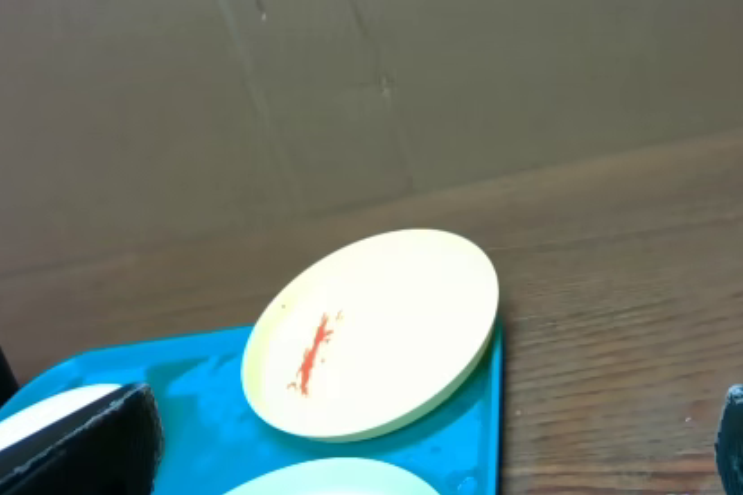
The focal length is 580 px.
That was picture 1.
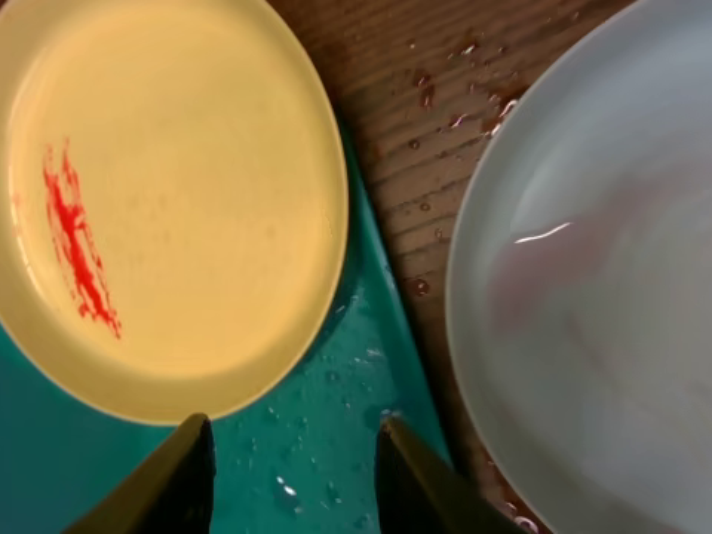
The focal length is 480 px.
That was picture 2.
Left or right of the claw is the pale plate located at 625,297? right
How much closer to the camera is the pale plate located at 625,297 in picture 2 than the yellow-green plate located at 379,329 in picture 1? 10.9 inches
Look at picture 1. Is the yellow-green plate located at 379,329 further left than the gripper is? yes
